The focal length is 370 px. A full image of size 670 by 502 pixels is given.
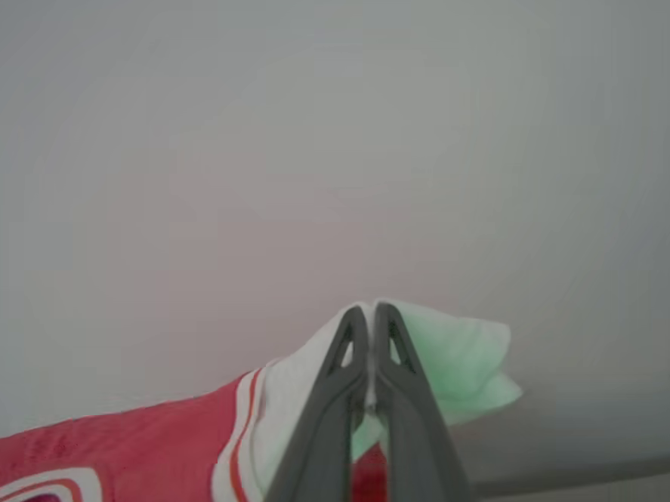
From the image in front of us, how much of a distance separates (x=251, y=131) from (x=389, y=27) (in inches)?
4.92

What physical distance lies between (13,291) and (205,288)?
209 millimetres

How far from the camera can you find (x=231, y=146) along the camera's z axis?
0.927 ft

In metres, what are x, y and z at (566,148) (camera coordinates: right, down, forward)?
(0.163, -0.072, 0.249)

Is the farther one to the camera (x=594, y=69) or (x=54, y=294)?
(x=54, y=294)

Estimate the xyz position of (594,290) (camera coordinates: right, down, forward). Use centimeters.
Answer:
(22.2, 3.4, 30.2)

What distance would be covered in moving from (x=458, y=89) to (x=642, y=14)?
0.416 ft

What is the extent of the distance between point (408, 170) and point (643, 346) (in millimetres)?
287

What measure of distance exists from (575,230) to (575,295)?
0.214 feet

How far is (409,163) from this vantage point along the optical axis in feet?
0.881

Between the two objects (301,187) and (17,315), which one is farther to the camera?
(17,315)

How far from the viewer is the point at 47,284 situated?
1.223 ft

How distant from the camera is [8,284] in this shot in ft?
1.268

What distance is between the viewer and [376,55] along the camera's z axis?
0.258 m

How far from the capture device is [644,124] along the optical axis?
0.235 metres

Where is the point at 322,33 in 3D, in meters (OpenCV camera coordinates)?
(-0.009, -0.159, 0.271)

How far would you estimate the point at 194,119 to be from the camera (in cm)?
30.2

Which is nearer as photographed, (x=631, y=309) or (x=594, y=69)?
(x=594, y=69)

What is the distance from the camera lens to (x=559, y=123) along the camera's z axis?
0.242m

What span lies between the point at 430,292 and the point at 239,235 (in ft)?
0.554

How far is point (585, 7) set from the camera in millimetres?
233
